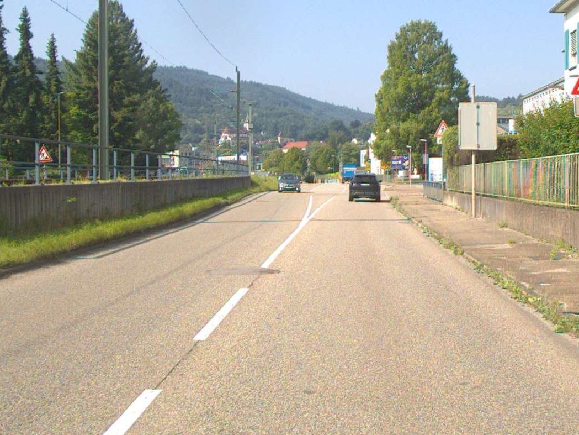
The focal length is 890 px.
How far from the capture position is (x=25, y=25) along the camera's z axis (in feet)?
264

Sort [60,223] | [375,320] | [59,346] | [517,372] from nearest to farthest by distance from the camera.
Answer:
1. [517,372]
2. [59,346]
3. [375,320]
4. [60,223]

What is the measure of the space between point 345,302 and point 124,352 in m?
3.74

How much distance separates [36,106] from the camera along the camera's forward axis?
267 feet

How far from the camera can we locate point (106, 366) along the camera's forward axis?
748 centimetres

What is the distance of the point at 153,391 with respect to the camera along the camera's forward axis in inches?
258

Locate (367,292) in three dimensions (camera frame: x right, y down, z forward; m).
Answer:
(1.06, 0.97, 12.15)

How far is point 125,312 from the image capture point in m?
10.5

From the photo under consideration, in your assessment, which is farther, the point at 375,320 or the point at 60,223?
the point at 60,223

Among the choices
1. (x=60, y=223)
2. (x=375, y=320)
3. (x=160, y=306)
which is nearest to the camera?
(x=375, y=320)

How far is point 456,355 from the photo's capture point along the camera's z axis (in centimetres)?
785

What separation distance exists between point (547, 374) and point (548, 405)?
3.05ft

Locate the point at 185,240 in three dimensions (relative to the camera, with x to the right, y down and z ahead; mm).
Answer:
(-2476, 521, 21729)

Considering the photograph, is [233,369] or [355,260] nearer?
[233,369]

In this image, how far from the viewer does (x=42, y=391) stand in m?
6.64

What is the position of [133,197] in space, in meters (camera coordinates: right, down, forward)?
(-4.95, -0.63, 29.16)

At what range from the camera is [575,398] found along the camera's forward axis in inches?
250

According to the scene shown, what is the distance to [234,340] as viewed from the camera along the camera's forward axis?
338 inches

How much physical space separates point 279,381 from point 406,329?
257cm

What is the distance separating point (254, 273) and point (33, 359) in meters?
6.85

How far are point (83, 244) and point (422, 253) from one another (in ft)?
22.2

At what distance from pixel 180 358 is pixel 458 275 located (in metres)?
7.47

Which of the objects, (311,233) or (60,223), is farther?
(311,233)
